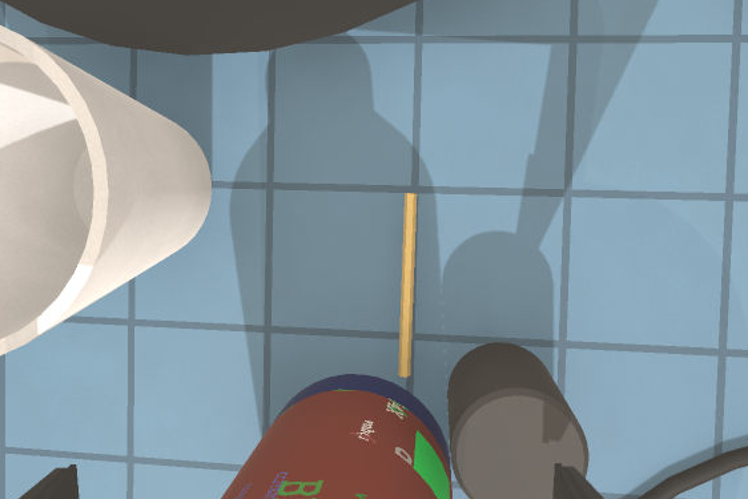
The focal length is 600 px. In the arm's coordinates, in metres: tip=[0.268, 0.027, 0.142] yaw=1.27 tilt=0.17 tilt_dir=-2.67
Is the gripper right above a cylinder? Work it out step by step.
Cylinder: at (510, 431)
Going straight down, the gripper lands at: (348, 403)
Error right in the picture ≈ 0.044 m
Error up in the picture ≈ 0.006 m, ignoring height (the point only appears below the landing spot because of the viewpoint)
Picture right, in the arm's axes = (cos(yaw), sin(yaw)) = (cos(1.27), sin(1.27)) = (0.296, 0.955)
Picture up, in the arm's axes = (-sin(yaw), cos(yaw)) = (-0.955, 0.296)
Move = error right * picture right + error up * picture up = 0.044 * (0.296, 0.955) + 0.006 * (-0.955, 0.296) = (0.007, 0.044) m
New position = tip + move = (0.268, 0.027) + (0.007, 0.044) = (0.275, 0.071) m
Distance to move = sqrt(0.007^2 + 0.044^2) = 0.045 m
Lined up (within 0.02 m)? 0.045 >= 0.02, so no
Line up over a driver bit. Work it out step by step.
Driver bit: at (407, 285)
Going straight down, the gripper lands at: (348, 403)
Error right in the picture ≈ 0.017 m
Error up in the picture ≈ 0.034 m
Picture right, in the arm's axes = (cos(yaw), sin(yaw)) = (cos(1.27), sin(1.27)) = (0.296, 0.955)
Picture up, in the arm's axes = (-sin(yaw), cos(yaw)) = (-0.955, 0.296)
Move = error right * picture right + error up * picture up = 0.017 * (0.296, 0.955) + 0.034 * (-0.955, 0.296) = (-0.027, 0.026) m
New position = tip + move = (0.268, 0.027) + (-0.027, 0.026) = (0.241, 0.053) m
Distance to move = sqrt((-0.027)^2 + 0.026^2) = 0.037 m
Already lined up (within 0.02 m)? 0.037 >= 0.02, so no
